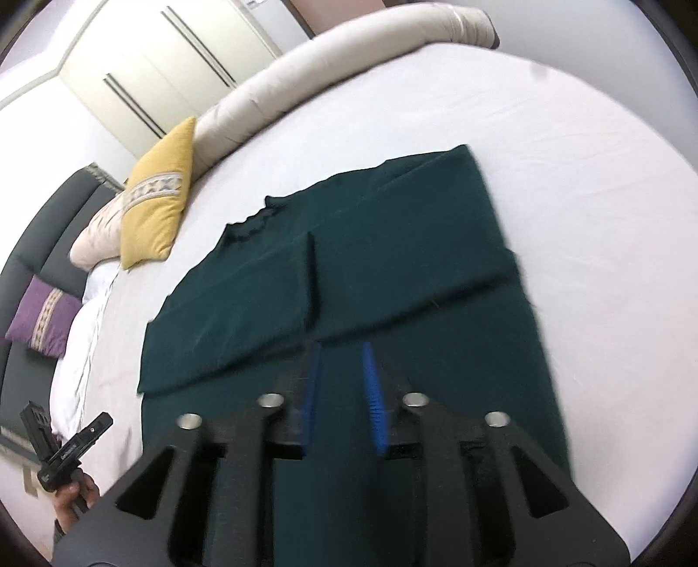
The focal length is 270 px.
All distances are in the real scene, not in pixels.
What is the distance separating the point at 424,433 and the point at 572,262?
143mm

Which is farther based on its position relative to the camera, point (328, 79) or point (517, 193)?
point (328, 79)

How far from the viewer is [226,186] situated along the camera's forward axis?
514 millimetres

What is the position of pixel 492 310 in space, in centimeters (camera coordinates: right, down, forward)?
(9.2, 1.7, 14.8)

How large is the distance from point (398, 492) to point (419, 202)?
21.3 cm

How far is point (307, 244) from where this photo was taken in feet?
0.831

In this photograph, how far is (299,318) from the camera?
0.213 metres

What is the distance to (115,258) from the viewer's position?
0.902 meters

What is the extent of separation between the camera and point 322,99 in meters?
0.516

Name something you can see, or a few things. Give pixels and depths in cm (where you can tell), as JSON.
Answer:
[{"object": "purple pillow", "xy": [42, 320]}, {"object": "sweater", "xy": [392, 244], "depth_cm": 20.5}, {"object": "duvet", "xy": [349, 57], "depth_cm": 48.4}]

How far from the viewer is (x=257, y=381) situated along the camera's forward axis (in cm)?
21.7

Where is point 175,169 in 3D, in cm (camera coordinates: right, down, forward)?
(-44.8, -30.4, 57.4)

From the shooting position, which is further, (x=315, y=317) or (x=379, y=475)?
(x=315, y=317)

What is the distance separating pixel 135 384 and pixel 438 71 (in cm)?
74.7

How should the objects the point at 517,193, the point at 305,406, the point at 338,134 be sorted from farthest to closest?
1. the point at 338,134
2. the point at 517,193
3. the point at 305,406

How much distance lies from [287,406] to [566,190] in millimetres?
224

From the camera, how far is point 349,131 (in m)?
0.352

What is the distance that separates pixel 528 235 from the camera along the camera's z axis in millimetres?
147
